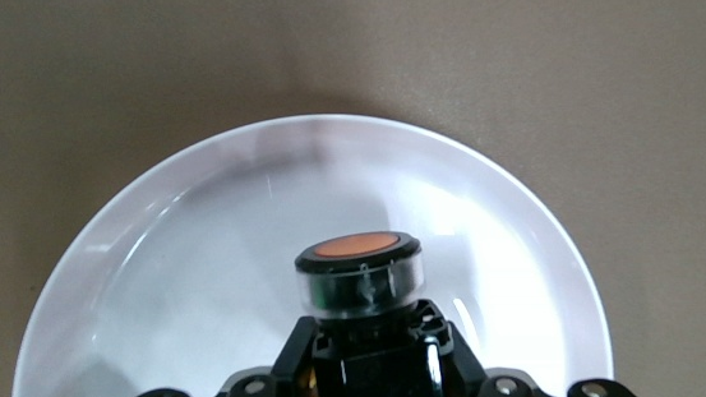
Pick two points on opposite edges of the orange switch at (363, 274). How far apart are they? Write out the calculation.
True span ≈ 3.3 cm
Edges: (303, 287), (422, 263)
Apparent span = √((422 - 303)² + (287 - 263)²) = 121 px
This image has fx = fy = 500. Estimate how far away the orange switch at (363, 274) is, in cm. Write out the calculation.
Distance from the camera = focal length · true span / apparent span = 500 · 3.3 / 121 = 13.6 cm
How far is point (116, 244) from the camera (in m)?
0.15
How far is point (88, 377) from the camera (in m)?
0.15
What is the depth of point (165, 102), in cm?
15.8
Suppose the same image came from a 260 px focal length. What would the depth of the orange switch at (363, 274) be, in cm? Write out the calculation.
Distance from the camera = focal length · true span / apparent span = 260 · 3.3 / 121 = 7.1 cm
